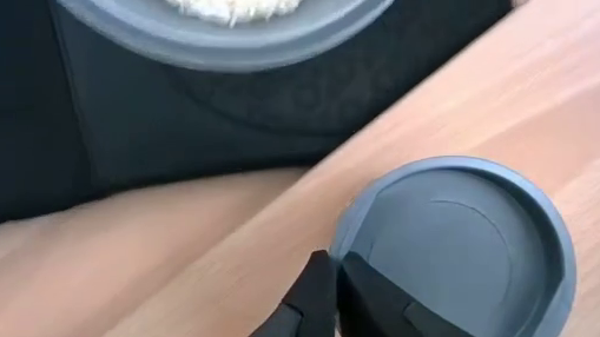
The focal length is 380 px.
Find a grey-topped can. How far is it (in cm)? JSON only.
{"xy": [463, 255], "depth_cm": 11.6}
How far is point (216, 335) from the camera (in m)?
0.144
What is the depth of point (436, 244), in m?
0.116
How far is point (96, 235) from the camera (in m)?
0.178
